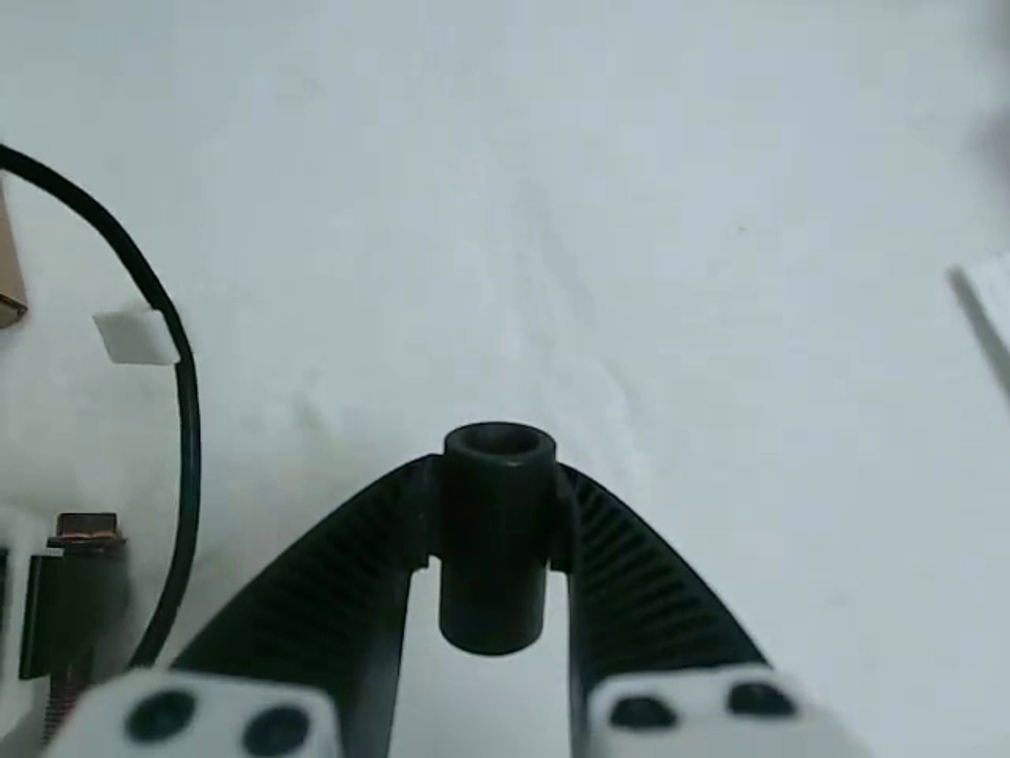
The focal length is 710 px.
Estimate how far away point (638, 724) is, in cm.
7.4
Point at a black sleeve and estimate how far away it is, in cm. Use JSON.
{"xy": [497, 545], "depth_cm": 12.1}
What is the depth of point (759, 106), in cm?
20.8
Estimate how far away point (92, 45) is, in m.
0.24
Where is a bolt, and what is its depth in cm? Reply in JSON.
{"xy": [79, 545], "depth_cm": 19.3}
